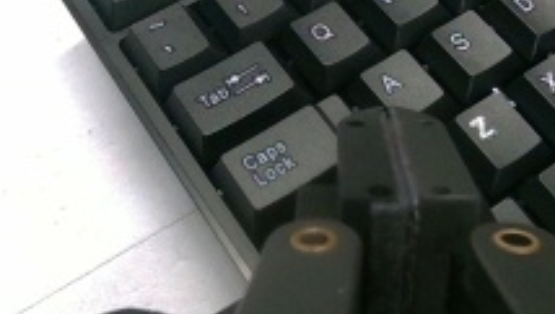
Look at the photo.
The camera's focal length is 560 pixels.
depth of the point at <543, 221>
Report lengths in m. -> 0.104 m
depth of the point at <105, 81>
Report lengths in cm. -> 14.9 cm
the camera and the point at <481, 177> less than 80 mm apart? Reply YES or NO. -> NO
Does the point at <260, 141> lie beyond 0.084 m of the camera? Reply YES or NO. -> YES
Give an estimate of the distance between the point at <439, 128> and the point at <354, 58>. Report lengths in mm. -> 33 mm
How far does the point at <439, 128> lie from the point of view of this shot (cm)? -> 9.3 cm
